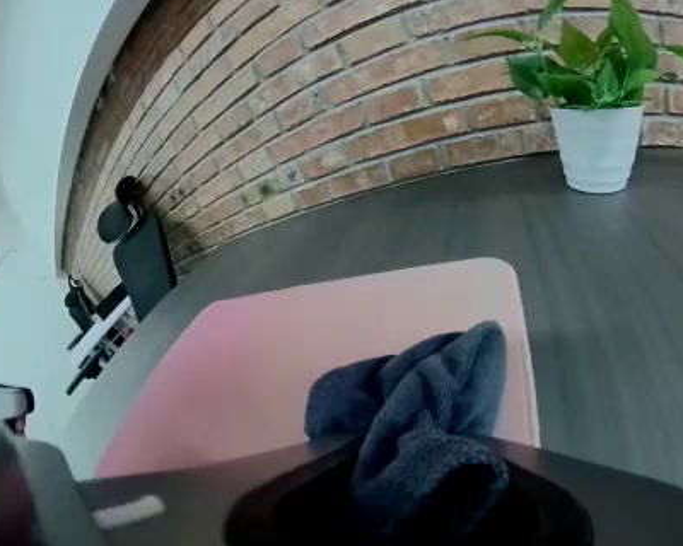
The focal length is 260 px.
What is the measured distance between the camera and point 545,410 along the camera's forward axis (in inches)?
3.36

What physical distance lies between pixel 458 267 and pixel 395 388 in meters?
0.139

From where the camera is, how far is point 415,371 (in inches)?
4.08

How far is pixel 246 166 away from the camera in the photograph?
0.638 m

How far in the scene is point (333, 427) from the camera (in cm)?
10.3

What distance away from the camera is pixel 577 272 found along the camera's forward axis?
13.5 cm

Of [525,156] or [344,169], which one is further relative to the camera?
[344,169]

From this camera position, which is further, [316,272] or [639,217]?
[316,272]

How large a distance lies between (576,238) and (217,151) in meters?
0.766

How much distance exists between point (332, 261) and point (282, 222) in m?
0.375

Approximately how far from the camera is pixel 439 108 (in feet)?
1.272

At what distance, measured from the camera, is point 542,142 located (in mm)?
331

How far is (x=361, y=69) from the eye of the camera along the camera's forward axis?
405 millimetres

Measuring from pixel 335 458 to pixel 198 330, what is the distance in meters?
0.360

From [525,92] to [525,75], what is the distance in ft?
0.068

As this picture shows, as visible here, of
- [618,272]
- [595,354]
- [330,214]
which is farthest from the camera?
[330,214]

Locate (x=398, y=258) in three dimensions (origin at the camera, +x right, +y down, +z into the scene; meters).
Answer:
(0.058, -0.016, 0.262)

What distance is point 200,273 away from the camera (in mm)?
663

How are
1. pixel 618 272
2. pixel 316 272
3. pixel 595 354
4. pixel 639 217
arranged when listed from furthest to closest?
1. pixel 316 272
2. pixel 639 217
3. pixel 618 272
4. pixel 595 354

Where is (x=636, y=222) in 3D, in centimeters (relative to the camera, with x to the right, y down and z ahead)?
(25.6, -5.8, 13.5)

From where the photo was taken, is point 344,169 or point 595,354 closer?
point 595,354

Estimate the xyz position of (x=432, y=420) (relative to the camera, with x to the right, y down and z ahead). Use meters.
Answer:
(0.034, 0.059, 0.087)

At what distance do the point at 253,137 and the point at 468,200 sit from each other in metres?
0.510
